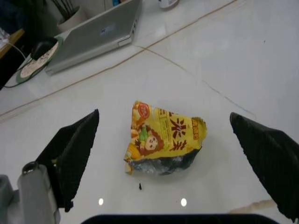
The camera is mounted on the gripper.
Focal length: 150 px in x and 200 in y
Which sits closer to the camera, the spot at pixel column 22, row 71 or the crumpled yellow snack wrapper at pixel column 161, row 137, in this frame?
The crumpled yellow snack wrapper at pixel column 161, row 137
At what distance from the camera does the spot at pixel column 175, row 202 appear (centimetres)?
About 16.6 centimetres
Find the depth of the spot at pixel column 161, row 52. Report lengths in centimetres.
About 31.4 centimetres
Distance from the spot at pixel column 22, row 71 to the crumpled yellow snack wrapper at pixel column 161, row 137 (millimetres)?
About 697 millimetres
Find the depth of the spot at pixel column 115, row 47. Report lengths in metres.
About 0.385 metres
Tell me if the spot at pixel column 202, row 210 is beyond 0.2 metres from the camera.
No
